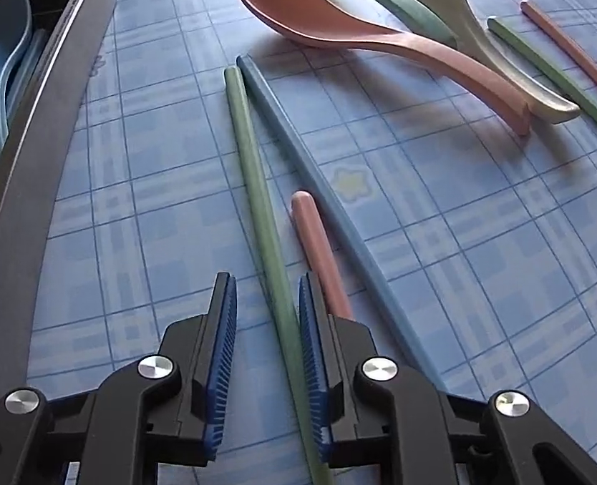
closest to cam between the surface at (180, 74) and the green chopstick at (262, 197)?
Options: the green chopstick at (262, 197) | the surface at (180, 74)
the green chopstick at (262, 197)
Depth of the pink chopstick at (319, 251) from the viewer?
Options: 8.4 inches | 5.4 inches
5.4 inches
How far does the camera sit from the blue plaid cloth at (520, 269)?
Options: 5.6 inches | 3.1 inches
5.6 inches
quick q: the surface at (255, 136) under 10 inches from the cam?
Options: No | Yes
Yes
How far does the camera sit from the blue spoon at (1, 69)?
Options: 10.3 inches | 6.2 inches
6.2 inches
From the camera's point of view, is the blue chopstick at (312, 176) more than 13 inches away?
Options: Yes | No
No
